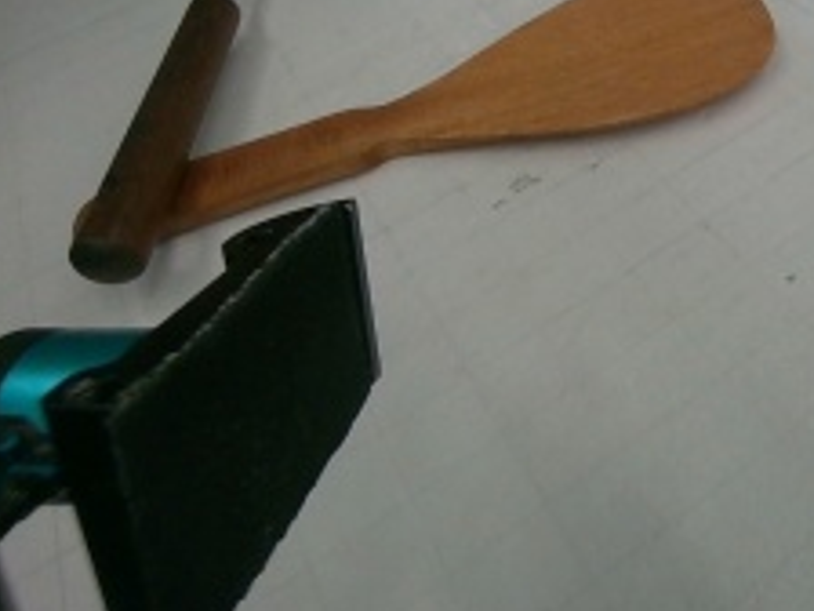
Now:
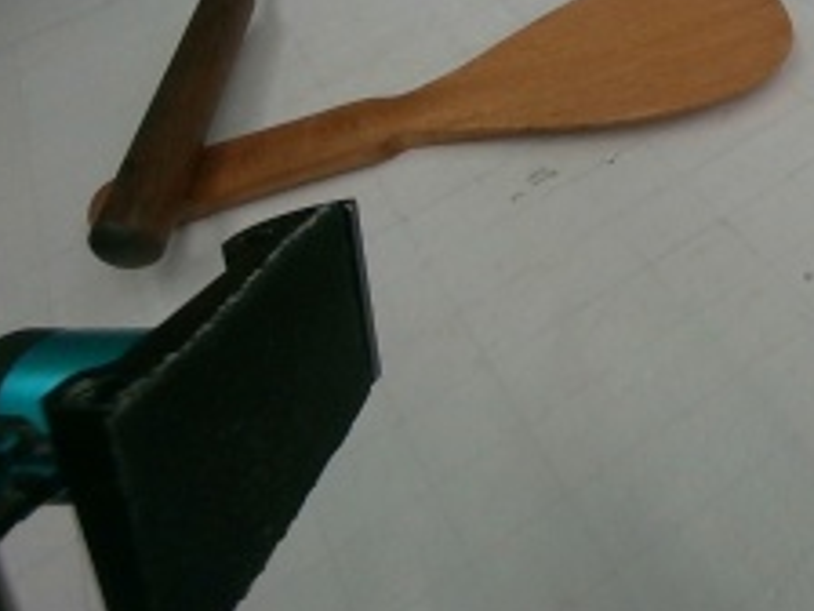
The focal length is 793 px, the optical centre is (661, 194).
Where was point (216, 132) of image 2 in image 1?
[200, 146]
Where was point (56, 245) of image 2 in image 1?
[40, 262]
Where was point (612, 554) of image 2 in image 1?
[591, 563]
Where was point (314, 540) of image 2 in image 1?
[293, 553]
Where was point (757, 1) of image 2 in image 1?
[740, 3]
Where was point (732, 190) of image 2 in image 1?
[714, 193]
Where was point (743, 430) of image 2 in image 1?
[724, 435]
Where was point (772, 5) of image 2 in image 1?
[755, 7]
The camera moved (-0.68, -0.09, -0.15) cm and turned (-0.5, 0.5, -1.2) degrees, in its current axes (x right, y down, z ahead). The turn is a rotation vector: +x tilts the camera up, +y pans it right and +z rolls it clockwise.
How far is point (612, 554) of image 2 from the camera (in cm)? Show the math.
In image 1: (591, 563)
Lens distortion: small
Corrected for the turn = (591, 563) rotated by (0.5, -0.5, 1.2) degrees = (577, 553)
Disparity in x = 577 − 612 = -35 px
Pixels from centre = 577 − 661 = -84 px
Depth = (focal length × move right − pixels from centre × move ahead) ÷ disparity = (793 × (-0.68) − (-84) × (-0.15)) ÷ (-35) = (-539.24 − 12.6) ÷ (-35) = -551.84 ÷ (-35) = 15.8 cm
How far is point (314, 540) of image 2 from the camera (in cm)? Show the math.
In image 1: (293, 553)
Lens distortion: small
Corrected for the turn = (293, 553) rotated by (0.5, -0.5, 1.2) degrees = (279, 538)
Disparity in x = 279 − 314 = -35 px
Pixels from centre = 279 − 661 = -382 px
Depth = (focal length × move right − pixels from centre × move ahead) ÷ disparity = (793 × (-0.68) − (-382) × (-0.15)) ÷ (-35) = (-539.24 − 57.3) ÷ (-35) = -596.54 ÷ (-35) = 17.0 cm
